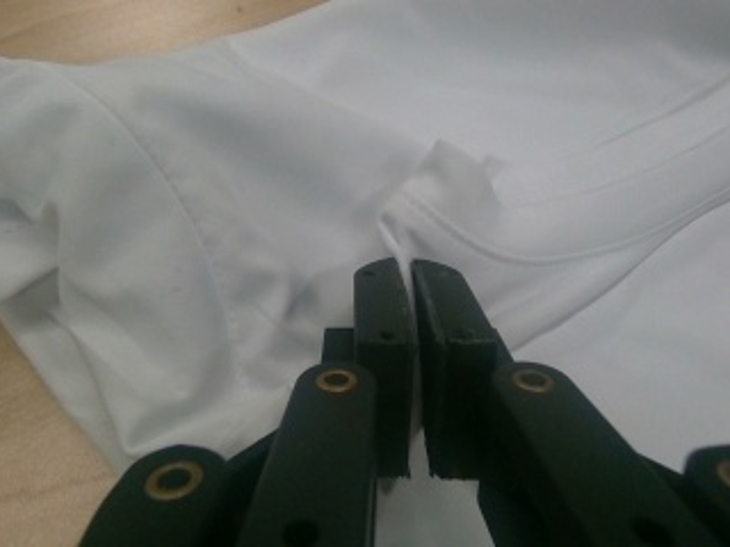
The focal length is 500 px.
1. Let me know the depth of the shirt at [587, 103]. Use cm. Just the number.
14.9
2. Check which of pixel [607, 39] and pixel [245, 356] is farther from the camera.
pixel [607, 39]
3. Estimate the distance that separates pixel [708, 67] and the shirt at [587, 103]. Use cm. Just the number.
5.4
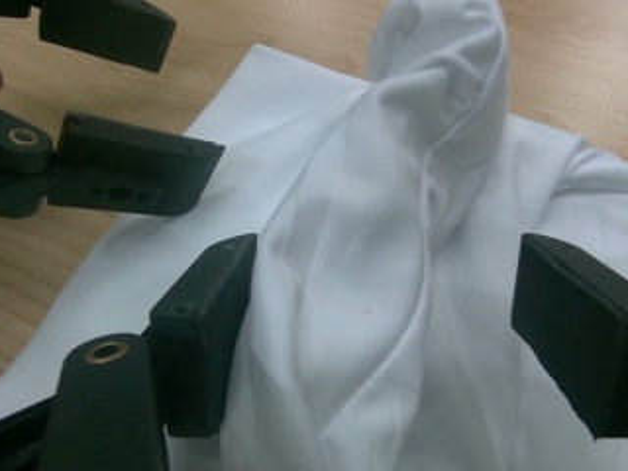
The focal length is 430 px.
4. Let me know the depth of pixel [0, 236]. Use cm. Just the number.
16.7
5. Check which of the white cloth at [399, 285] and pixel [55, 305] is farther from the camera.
pixel [55, 305]
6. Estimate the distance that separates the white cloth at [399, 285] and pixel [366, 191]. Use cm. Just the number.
2.0
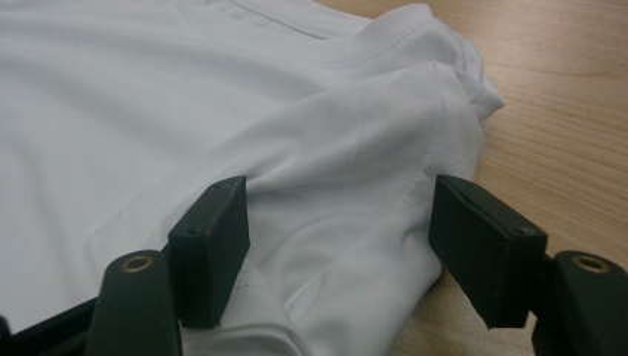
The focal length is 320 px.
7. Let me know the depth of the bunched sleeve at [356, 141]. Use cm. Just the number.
9.1
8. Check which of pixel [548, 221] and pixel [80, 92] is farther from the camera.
pixel [80, 92]
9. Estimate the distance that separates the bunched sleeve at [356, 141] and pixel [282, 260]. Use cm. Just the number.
3.9
